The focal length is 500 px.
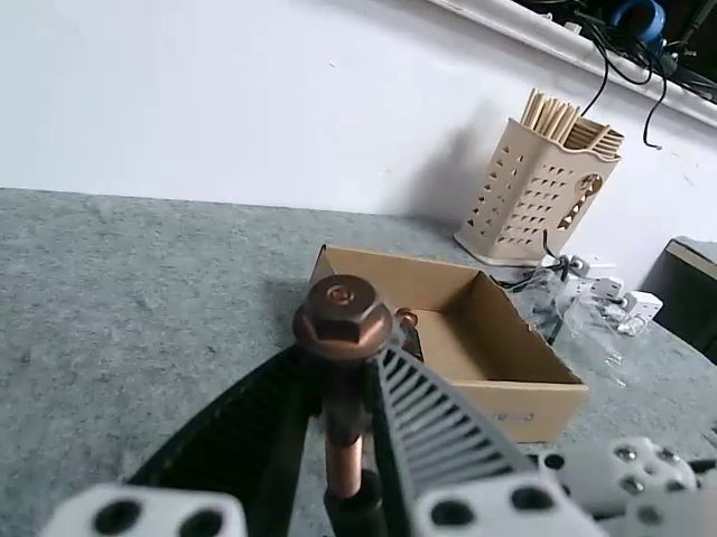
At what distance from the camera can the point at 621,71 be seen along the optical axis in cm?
69.5

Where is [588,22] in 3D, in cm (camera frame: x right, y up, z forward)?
(30.3, 32.6, 66.8)

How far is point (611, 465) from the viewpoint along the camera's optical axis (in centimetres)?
12.1

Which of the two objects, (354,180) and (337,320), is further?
(354,180)

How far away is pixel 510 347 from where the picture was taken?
40.1cm

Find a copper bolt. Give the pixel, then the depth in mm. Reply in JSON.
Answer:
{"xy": [342, 319], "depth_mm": 108}

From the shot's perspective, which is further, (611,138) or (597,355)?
(611,138)

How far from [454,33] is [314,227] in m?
0.257

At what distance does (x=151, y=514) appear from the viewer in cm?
7.4

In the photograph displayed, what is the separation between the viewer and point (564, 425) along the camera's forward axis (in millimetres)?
341

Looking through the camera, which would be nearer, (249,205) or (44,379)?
(44,379)

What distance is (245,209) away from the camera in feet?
1.659

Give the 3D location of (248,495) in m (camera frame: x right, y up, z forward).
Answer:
(-0.018, -0.037, 0.084)

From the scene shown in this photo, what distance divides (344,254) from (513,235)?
302 millimetres

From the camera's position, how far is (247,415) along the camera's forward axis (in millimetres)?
100

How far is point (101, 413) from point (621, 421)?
1.223ft

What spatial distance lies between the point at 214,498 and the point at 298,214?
18.71 inches

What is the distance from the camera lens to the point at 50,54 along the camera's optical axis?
1.200 ft

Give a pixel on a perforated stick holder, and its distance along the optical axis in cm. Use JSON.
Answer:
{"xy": [543, 185], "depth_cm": 58.4}
